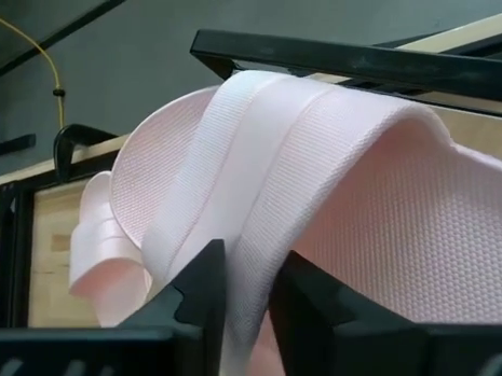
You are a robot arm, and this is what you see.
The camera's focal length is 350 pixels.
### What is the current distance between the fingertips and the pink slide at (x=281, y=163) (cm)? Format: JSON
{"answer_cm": 3.1}

